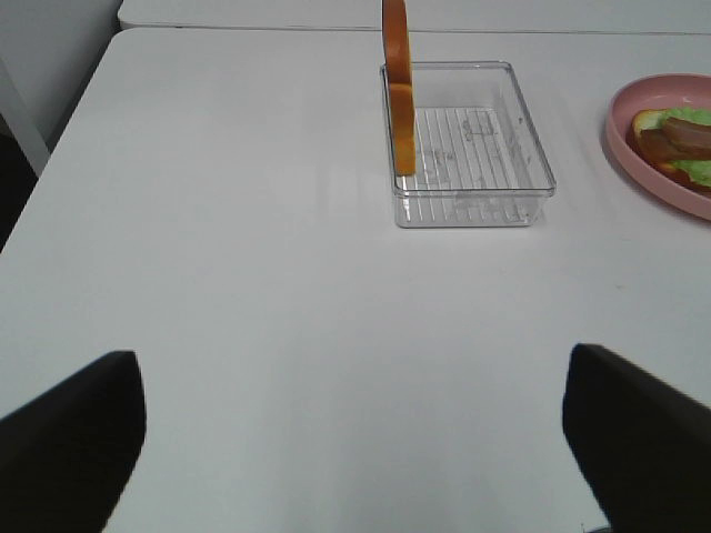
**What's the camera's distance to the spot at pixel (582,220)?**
48.6 cm

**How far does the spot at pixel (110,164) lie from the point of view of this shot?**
52.6 cm

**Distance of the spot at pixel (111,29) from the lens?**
72.8 cm

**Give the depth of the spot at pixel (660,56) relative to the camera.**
66.2 cm

